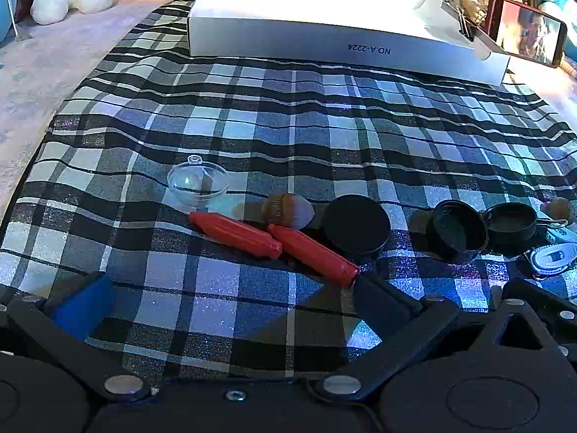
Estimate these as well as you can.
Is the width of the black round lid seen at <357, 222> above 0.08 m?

no

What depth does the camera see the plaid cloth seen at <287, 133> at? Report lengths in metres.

0.231 m

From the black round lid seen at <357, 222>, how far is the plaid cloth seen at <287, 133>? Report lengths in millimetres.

84 mm

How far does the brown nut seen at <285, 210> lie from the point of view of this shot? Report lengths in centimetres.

17.1 cm

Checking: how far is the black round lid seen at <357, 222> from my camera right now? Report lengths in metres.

0.168 m

